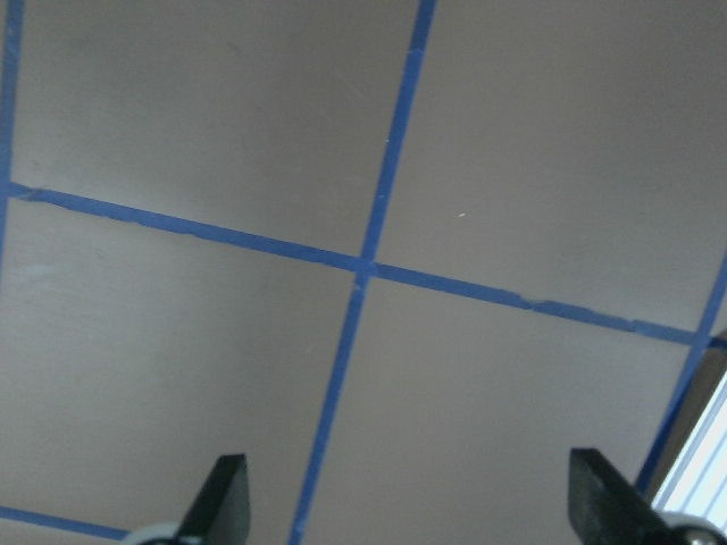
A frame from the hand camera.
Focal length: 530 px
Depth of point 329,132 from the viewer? 332 mm
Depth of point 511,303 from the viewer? 360 mm
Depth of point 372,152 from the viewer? 336 mm
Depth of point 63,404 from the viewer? 371 mm
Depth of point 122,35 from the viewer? 318 mm
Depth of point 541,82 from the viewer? 327 mm
